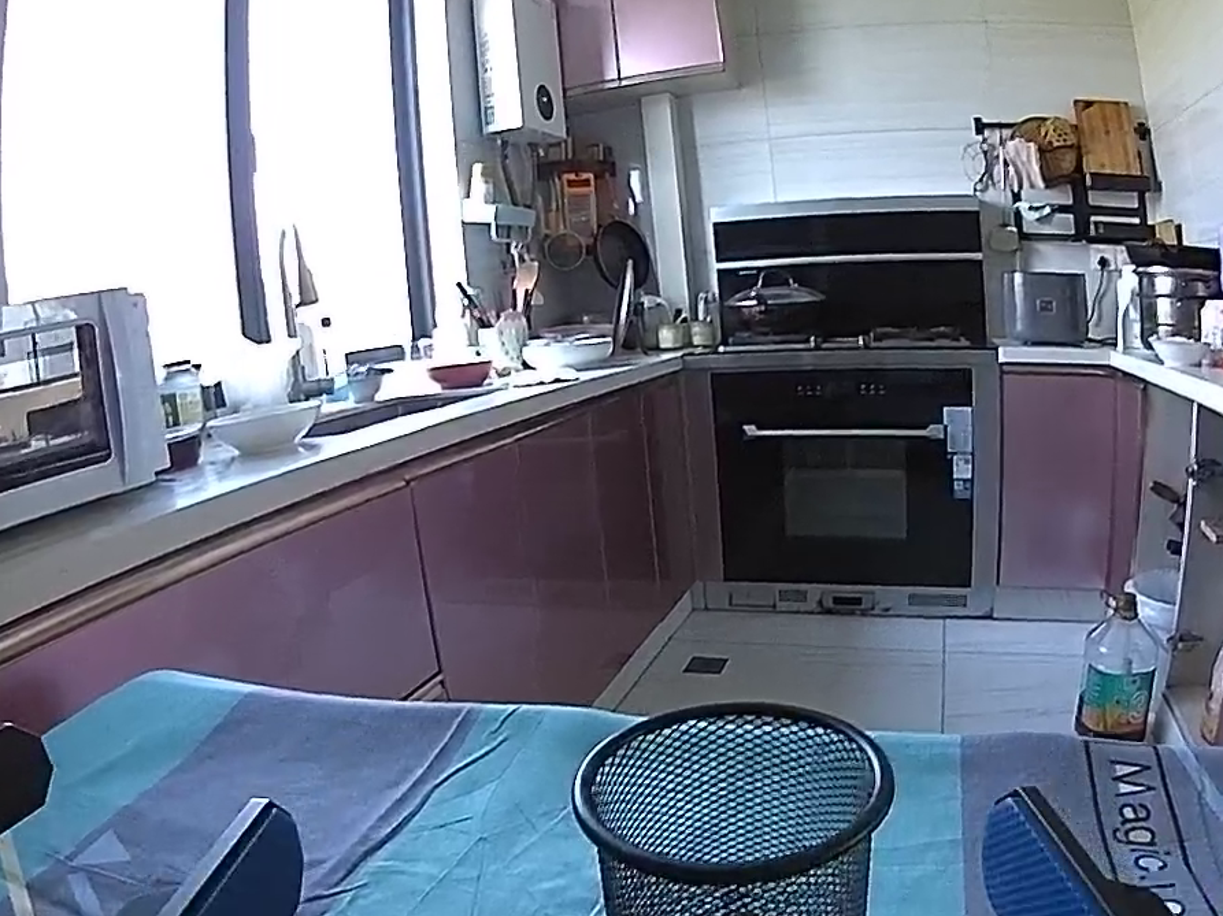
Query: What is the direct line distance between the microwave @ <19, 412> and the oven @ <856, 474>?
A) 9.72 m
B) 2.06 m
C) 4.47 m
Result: B) 2.06 m
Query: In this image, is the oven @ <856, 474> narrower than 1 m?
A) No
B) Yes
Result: B) Yes
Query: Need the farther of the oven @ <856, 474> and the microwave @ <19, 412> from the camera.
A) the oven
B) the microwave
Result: A) the oven
